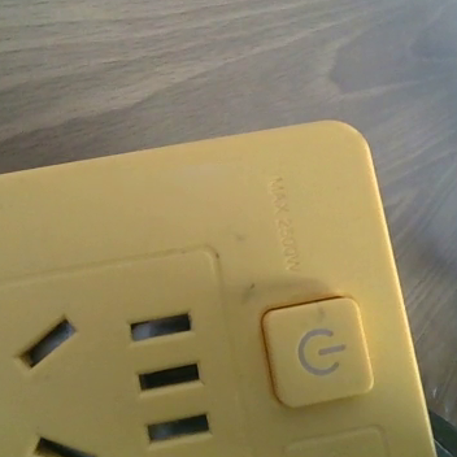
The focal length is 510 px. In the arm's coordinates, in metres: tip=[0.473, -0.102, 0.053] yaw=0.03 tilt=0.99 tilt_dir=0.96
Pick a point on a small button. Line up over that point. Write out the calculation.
Small button: pixel (317, 351)
Where the gripper would land: (208, 425)
Offset right in the image: about -0.011 m (measured parallel to the ground, though from here the point appears right of the landing spot)
Offset up in the image: about 0.010 m
Image right, in the arm's axes = (cos(yaw), sin(yaw)) = (cos(0.03), sin(0.03)) = (1.000, 0.030)
Image up, in the arm's axes = (-sin(yaw), cos(yaw)) = (-0.030, 1.000)
Move = offset right * image right + offset up * image up = -0.011 * (1.000, 0.030) + 0.010 * (-0.030, 1.000) = (-0.011, 0.010) m
New position = tip + move = (0.473, -0.102) + (-0.011, 0.010) = (0.462, -0.092) m
Length of the move = sqrt((-0.011)^2 + 0.010^2) = 0.015 m
Lined up before the move (within 0.02 m)? 0.015 < 0.02, so yes
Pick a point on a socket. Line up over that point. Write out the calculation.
Socket: pixel (182, 366)
Where the gripper would land: (208, 425)
Offset right in the image: about -0.024 m
Offset up in the image: about 0.009 m
Image right, in the arm's axes = (cos(yaw), sin(yaw)) = (cos(0.03), sin(0.03)) = (1.000, 0.030)
Image up, in the arm's axes = (-sin(yaw), cos(yaw)) = (-0.030, 1.000)
Move = offset right * image right + offset up * image up = -0.024 * (1.000, 0.030) + 0.009 * (-0.030, 1.000) = (-0.024, 0.008) m
New position = tip + move = (0.473, -0.102) + (-0.024, 0.008) = (0.449, -0.094) m
Length of the move = sqrt((-0.024)^2 + 0.008^2) = 0.025 m
Lined up before the move (within 0.02 m)? 0.025 >= 0.02, so no
